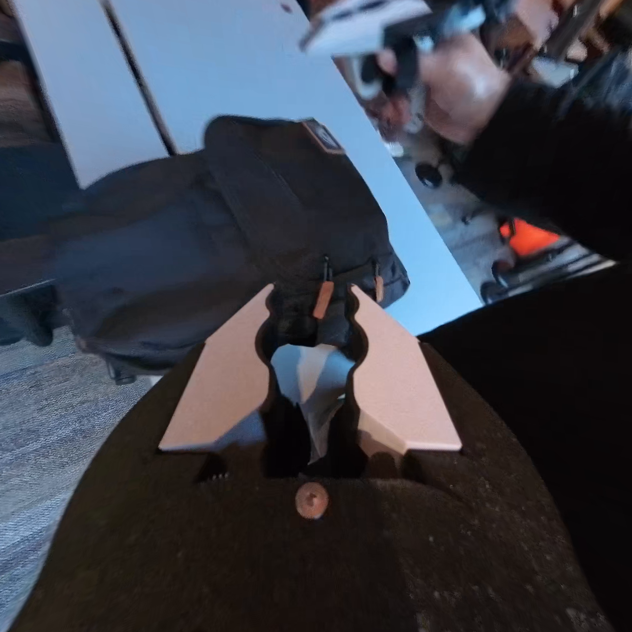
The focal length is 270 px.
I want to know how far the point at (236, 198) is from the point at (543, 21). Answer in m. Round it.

About 2.79 m, straight-line.

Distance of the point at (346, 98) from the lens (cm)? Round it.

81 cm, roughly.

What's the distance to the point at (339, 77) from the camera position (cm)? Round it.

Estimated at 83 cm.

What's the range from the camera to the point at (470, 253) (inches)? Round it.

That's 77 in.

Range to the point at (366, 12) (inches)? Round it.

9 in from the camera.

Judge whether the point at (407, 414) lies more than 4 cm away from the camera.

Yes.

